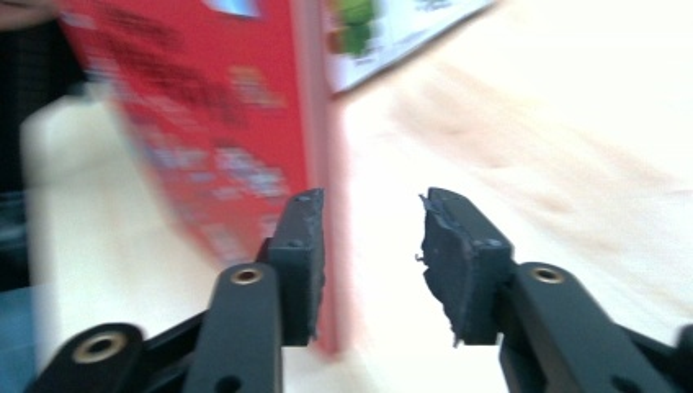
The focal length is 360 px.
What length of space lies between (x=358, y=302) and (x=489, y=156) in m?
0.143

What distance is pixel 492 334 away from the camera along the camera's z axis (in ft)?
0.255

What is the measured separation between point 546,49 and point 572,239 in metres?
0.180

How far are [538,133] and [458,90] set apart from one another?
7.6 centimetres

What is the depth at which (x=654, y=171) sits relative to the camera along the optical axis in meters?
0.229

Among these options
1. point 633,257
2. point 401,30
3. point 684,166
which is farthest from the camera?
point 401,30

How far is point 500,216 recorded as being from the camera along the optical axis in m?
0.237

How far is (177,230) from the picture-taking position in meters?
0.293

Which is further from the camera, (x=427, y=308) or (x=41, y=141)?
(x=41, y=141)

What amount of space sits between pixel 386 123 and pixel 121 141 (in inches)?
11.03

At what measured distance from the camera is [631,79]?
27.0 centimetres

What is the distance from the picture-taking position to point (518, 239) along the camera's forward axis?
22.6 cm

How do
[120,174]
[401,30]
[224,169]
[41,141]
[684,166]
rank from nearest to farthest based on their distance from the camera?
[224,169]
[684,166]
[401,30]
[120,174]
[41,141]

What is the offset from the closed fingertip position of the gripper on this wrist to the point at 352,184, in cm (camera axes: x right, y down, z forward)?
(-0.3, -1.8, 16.6)

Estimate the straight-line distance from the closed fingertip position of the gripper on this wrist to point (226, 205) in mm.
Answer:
118

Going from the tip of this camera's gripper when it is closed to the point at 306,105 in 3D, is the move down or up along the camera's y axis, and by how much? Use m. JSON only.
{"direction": "up", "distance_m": 0.032}

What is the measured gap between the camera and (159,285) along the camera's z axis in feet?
0.882

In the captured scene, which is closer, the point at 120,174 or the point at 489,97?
the point at 489,97

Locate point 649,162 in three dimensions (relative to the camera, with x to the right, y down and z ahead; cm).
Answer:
(20.1, -2.3, 23.3)

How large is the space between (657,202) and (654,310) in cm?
7.0

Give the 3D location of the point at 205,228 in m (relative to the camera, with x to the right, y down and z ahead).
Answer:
(-0.098, 0.022, 0.248)

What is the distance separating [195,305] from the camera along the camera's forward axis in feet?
0.832

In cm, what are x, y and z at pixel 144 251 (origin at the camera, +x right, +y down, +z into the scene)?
(-16.4, 4.4, 28.9)

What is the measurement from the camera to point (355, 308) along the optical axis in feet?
0.747

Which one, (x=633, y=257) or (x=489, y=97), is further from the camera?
(x=489, y=97)

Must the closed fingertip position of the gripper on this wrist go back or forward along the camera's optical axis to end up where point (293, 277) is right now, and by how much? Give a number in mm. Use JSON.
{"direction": "back", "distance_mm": 40}

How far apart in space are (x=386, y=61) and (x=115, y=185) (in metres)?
0.283
